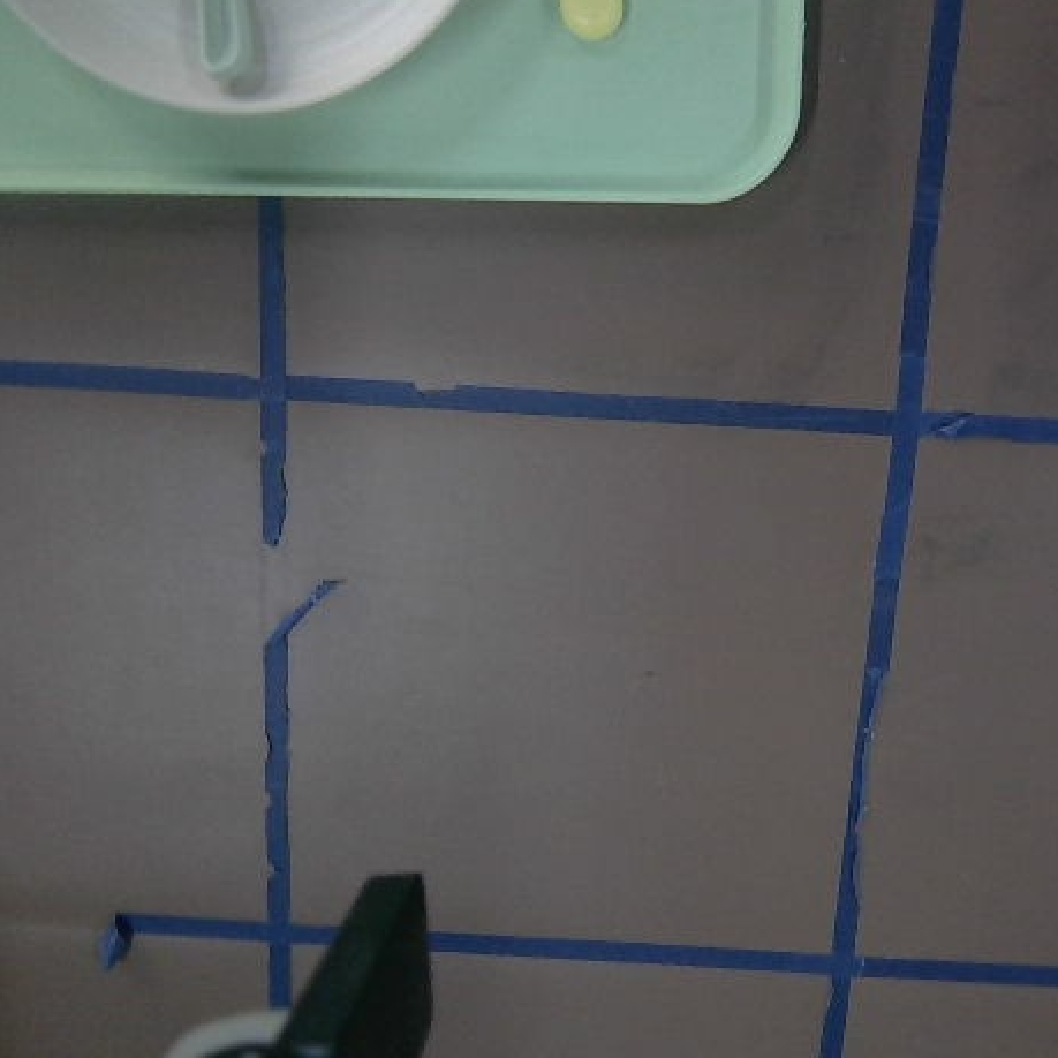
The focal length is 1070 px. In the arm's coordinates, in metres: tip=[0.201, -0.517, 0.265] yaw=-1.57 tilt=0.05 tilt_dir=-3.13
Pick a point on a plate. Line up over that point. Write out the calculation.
Plate: at (335, 19)
Going straight down, the gripper lands at: (701, 551)
Offset right in the picture ≈ -0.125 m
Offset up in the picture ≈ 0.197 m
Picture right, in the arm's axes = (cos(yaw), sin(yaw)) = (cos(-1.57), sin(-1.57)) = (0.001, -1.000)
Picture up, in the arm's axes = (-sin(yaw), cos(yaw)) = (1.000, 0.001)
Move = offset right * picture right + offset up * picture up = -0.125 * (0.001, -1.000) + 0.197 * (1.000, 0.001) = (0.197, 0.125) m
Target = tip + move = (0.201, -0.517) + (0.197, 0.125) = (0.398, -0.392) m
Length of the move = sqrt(0.197^2 + 0.125^2) = 0.233 m
Lined up before the move (within 0.02 m)? 0.233 >= 0.02, so no
